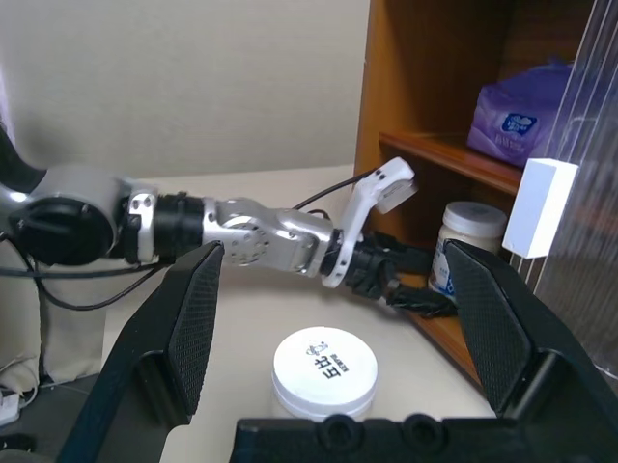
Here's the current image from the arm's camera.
### For this image, determine the depth of the surface at 578,219. In mm, please. Return JSON.
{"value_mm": 202}

### How far is the surface at 80,367 from where the picture was taken in mm? Return JSON.
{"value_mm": 1058}

### Which has the larger depth value, the surface at 98,225 or the surface at 313,403? Return JSON.
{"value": "surface at 98,225"}

### Tell me the distance between the camera and the surface at 153,197. In mm, please. Return JSON.
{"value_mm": 302}

### Camera distance of the surface at 94,213 in mm? Return JSON.
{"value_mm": 268}

